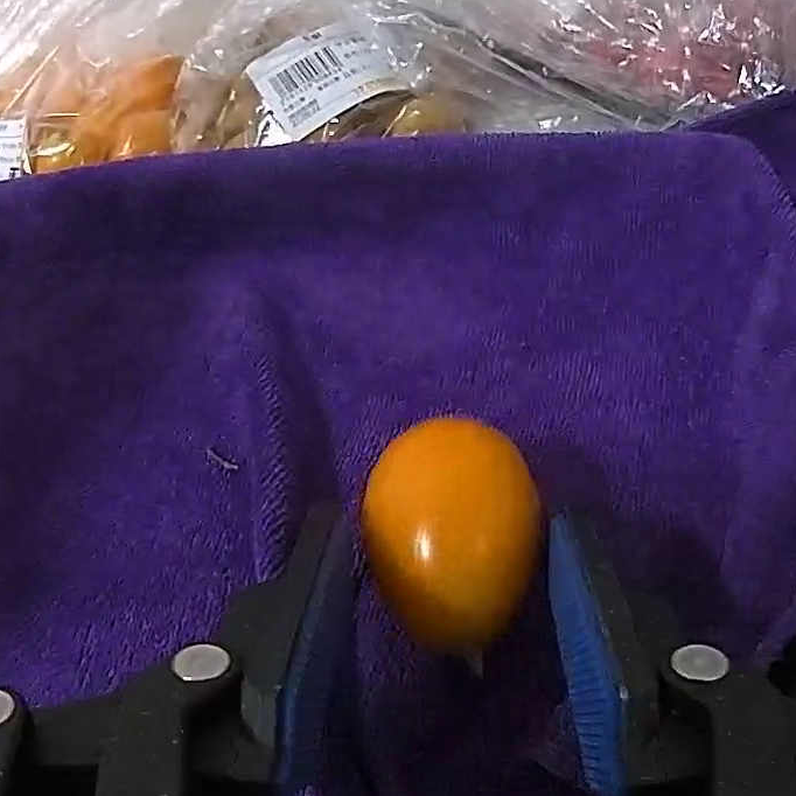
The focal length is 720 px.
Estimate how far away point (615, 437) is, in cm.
15.1
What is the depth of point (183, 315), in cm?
19.7
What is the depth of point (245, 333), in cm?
18.6
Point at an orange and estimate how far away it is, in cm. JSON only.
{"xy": [451, 500], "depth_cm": 11.4}
